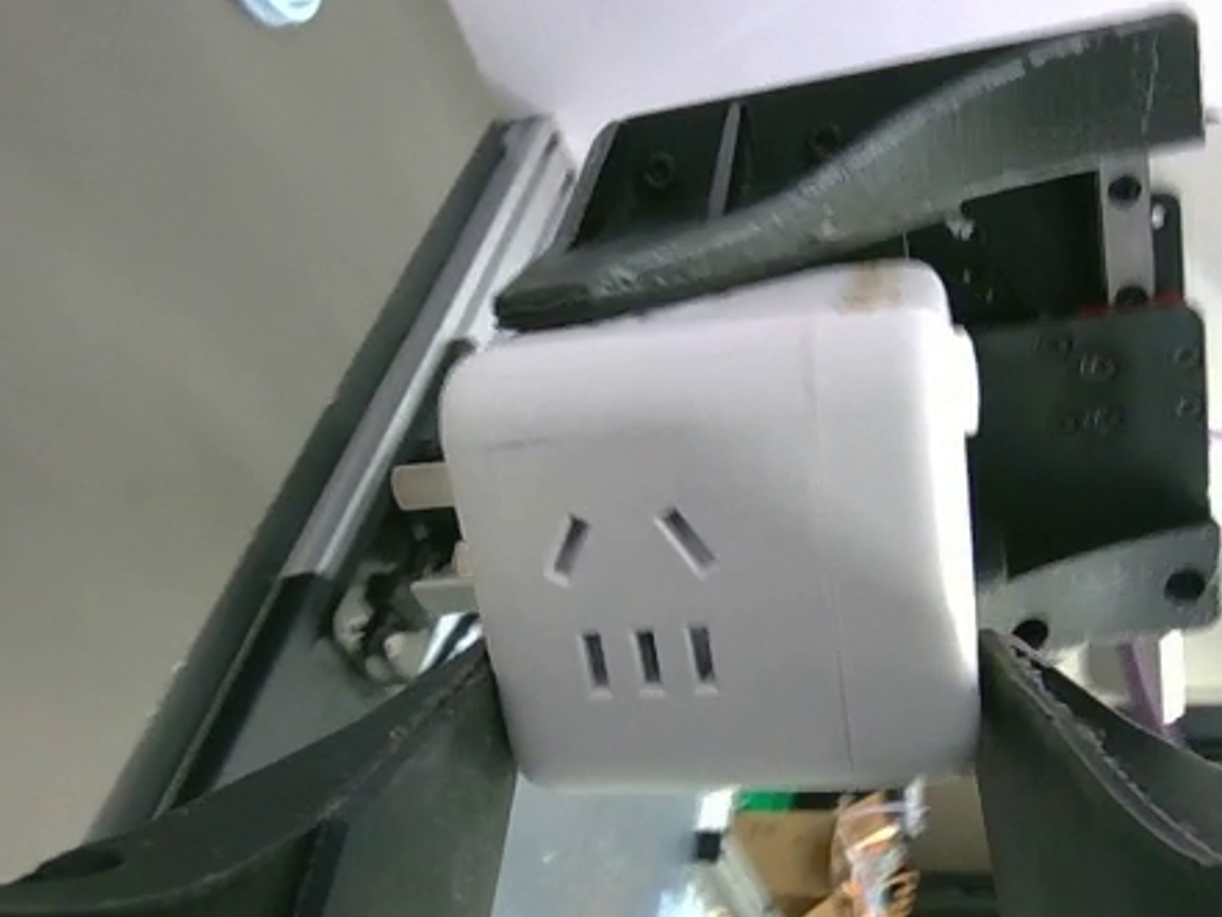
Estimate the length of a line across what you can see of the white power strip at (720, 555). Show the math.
Actual size ≈ 5.6 cm
Edge pixels: (480, 607), (968, 503)
Size in pixels = √((968 - 480)² + (607 - 503)²) = 499 px
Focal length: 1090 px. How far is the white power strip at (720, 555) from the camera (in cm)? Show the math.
Depth = focal length × actual size / size in pixels = 1090 × 5.6 / 499 = 12.2 cm
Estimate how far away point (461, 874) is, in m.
0.119
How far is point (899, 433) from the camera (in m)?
0.111
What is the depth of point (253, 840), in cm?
8.0
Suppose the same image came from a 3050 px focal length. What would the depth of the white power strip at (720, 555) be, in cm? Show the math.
Depth = focal length × actual size / size in pixels = 3050 × 5.6 / 499 = 34.2 cm
